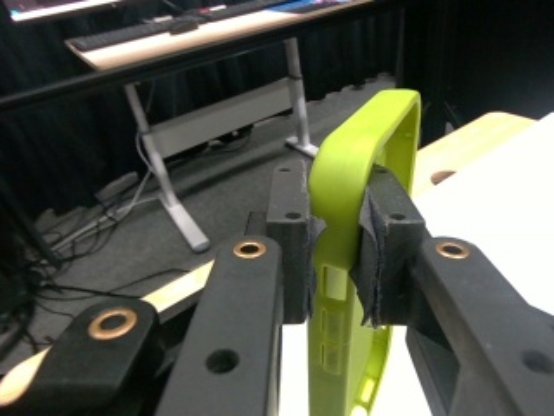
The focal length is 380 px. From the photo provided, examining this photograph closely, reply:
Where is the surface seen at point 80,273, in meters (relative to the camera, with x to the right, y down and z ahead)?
(-0.758, 0.252, 1.502)

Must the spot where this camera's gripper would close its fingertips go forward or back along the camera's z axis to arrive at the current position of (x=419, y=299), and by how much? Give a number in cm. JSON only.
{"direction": "back", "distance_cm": 3.4}

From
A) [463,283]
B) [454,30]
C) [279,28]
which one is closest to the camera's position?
[463,283]

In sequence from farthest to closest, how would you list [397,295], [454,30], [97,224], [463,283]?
[97,224], [454,30], [397,295], [463,283]

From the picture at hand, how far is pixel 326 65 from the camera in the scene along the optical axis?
237.4 cm

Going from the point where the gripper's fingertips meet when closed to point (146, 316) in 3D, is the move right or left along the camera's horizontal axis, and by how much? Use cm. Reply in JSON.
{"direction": "left", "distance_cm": 4.0}

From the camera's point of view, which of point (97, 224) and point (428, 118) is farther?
point (97, 224)

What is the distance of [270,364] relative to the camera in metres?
0.052

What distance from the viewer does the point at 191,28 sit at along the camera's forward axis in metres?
1.250

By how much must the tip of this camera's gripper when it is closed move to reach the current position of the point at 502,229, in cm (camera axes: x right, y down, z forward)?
(22.2, 1.7, 27.0)

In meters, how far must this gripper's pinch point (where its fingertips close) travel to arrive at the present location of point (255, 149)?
2.027

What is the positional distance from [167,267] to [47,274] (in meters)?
0.485

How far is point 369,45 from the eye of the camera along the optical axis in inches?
97.94

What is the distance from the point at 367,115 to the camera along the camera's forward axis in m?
0.125

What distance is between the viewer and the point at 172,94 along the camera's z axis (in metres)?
1.824

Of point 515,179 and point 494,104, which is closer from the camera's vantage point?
point 515,179

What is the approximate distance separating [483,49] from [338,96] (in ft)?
4.285

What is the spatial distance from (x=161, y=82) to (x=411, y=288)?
1861 millimetres

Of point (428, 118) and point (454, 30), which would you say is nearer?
point (454, 30)

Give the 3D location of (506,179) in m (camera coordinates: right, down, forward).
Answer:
(0.290, -0.036, 0.452)

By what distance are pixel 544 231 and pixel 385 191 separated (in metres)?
0.372

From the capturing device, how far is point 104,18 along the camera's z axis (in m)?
1.474

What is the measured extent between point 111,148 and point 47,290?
0.763 m

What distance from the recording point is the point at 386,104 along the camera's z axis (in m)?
0.138

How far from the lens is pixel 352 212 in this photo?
0.097 m

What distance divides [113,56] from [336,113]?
4.928 feet

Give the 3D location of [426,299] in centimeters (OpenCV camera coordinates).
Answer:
(3.1, 1.9, 7.4)
